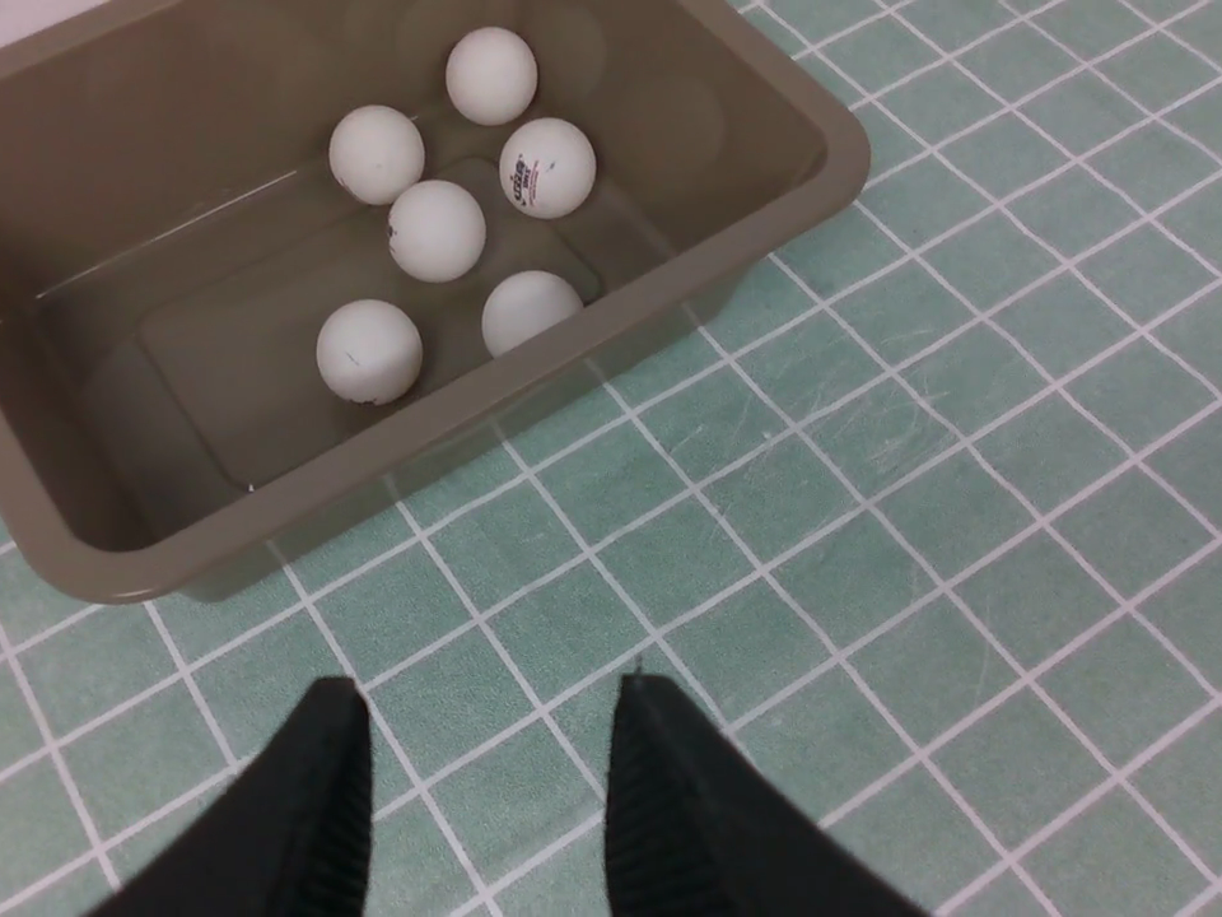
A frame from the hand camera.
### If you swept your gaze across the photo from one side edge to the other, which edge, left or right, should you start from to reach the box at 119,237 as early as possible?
left

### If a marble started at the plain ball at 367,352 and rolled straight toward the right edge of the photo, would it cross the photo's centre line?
yes

